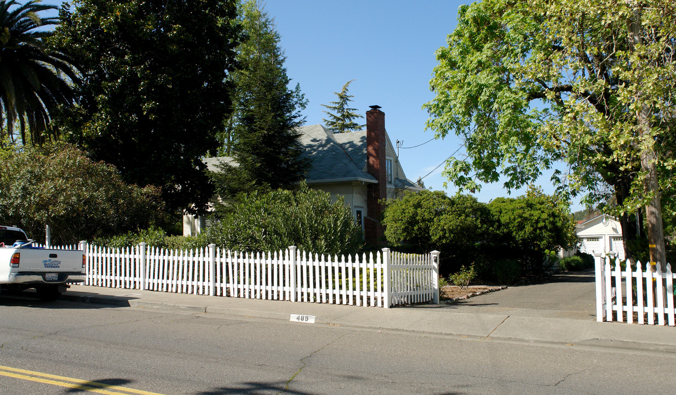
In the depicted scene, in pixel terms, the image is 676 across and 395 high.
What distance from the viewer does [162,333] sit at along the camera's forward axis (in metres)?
7.80

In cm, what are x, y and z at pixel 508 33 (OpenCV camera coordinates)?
(446, -429, 1273)

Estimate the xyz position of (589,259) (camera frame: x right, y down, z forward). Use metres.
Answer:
(17.97, 4.45, 34.75)

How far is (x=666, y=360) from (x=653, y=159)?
3634 mm

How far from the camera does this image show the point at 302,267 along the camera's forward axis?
11.5m

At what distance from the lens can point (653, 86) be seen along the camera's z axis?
27.7 ft

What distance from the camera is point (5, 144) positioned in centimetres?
2753

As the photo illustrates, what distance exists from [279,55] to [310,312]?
28.5 metres

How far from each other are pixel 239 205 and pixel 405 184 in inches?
622

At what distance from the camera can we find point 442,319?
902cm

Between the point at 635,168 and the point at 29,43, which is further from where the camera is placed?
the point at 29,43

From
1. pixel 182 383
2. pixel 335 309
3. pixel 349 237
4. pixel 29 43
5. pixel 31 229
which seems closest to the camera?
pixel 182 383

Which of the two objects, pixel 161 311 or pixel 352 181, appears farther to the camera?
pixel 352 181

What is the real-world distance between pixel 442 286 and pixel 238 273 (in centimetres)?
717

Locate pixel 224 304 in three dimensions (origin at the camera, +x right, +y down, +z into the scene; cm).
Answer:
(-248, 234, 1062)

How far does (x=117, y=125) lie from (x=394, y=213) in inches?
484

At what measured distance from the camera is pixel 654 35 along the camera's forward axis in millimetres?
9531

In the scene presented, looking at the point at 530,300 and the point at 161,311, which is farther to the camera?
the point at 530,300

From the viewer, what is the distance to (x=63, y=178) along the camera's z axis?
15.8 meters

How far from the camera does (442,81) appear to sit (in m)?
14.7

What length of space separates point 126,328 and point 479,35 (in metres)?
11.8

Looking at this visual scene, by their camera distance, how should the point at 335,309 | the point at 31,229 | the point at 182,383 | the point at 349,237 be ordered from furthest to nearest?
the point at 31,229 > the point at 349,237 > the point at 335,309 > the point at 182,383

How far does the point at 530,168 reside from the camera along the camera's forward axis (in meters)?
11.9
